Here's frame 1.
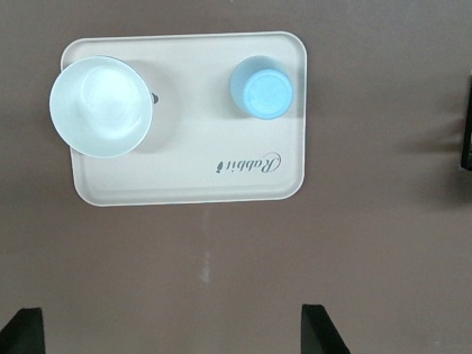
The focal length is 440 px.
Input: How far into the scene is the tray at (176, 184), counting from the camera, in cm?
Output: 58.8 cm
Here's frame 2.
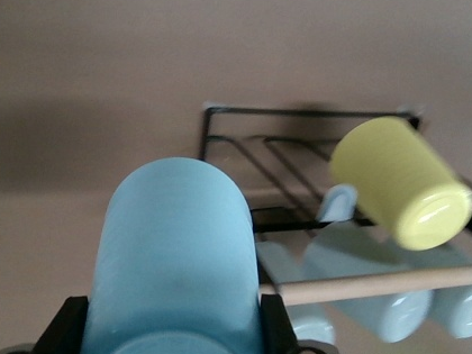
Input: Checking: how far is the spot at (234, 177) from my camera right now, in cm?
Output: 42.9 cm
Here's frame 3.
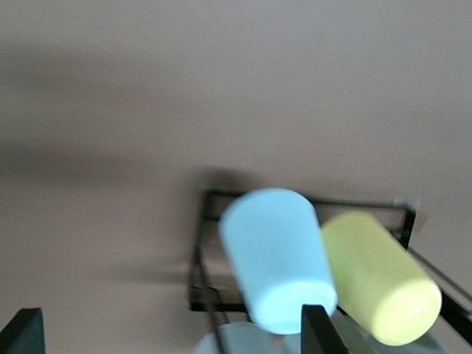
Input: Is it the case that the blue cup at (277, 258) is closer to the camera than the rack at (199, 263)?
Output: yes
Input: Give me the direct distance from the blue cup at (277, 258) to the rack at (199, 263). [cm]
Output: 14.9 cm
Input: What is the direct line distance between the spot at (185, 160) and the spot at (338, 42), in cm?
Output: 18.3 cm
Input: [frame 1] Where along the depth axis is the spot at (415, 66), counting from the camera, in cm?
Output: 56.8 cm
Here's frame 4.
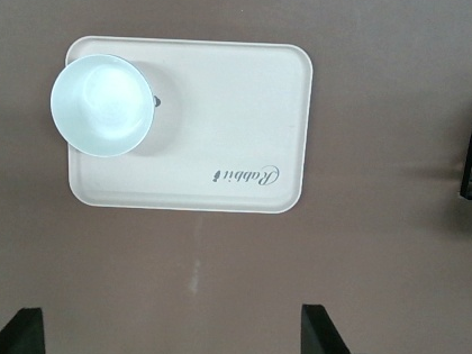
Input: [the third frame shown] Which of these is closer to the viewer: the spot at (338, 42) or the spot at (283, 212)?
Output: the spot at (283, 212)
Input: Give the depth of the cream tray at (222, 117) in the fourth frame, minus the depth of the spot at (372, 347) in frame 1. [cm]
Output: -14.1 cm
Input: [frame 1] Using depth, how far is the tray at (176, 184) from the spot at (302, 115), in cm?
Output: 18.9 cm
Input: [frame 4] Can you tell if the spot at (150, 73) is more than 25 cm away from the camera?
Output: yes
